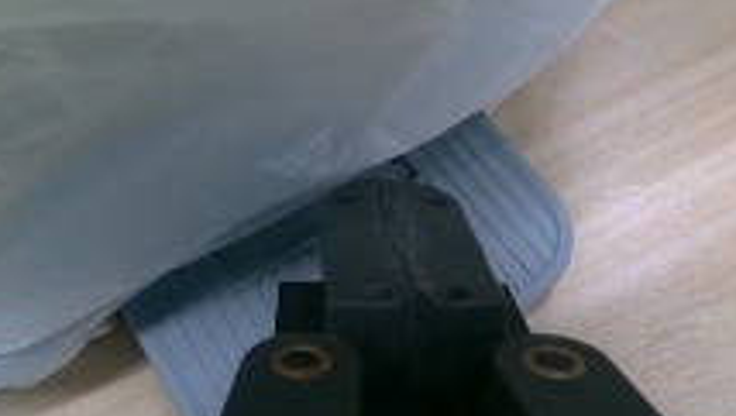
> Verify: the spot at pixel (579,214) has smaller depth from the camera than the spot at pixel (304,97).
no
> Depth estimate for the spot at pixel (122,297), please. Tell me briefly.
Around 10.5 cm.
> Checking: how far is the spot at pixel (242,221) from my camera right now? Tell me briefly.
About 10.0 cm.
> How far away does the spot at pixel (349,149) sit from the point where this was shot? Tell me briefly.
9.5 cm from the camera.
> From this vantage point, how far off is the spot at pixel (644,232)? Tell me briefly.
Estimated at 13.3 cm.
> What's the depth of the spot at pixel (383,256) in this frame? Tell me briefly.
Looks like 8.5 cm.
